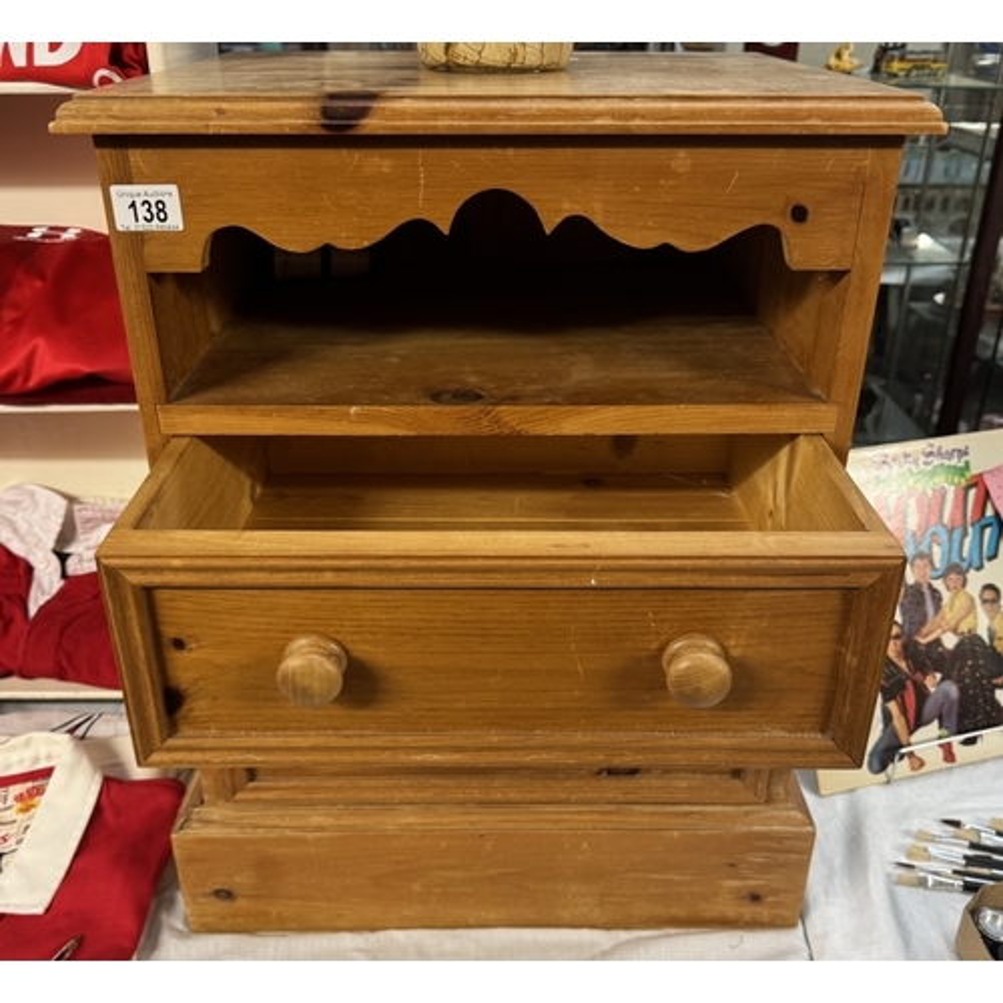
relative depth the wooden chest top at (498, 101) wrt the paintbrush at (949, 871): -20.5 centimetres
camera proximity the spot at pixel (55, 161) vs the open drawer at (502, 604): The open drawer at (502, 604)
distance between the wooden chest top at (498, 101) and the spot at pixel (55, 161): 57.6 centimetres
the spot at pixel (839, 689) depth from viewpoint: 97.4 centimetres
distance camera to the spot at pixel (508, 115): 94.4 centimetres
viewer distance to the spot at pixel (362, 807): 110.1 centimetres
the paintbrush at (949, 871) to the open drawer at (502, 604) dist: 44.6 centimetres
